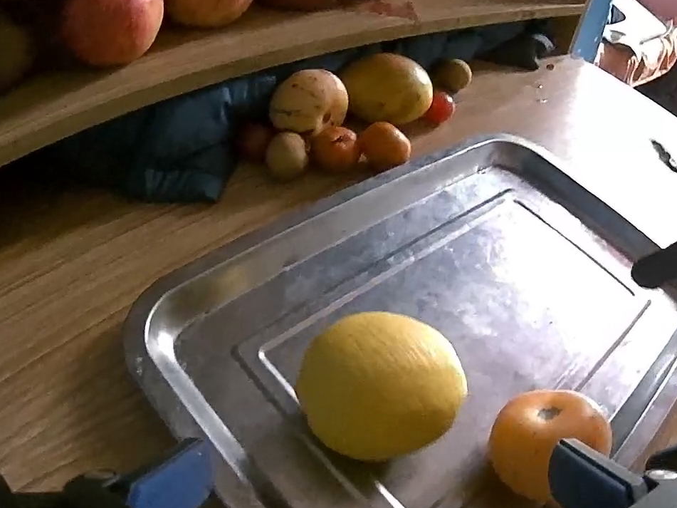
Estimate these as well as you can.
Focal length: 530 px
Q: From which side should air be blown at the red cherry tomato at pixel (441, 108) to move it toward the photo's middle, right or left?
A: right
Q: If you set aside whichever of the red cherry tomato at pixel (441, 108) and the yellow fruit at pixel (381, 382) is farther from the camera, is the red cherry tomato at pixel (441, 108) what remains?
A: no
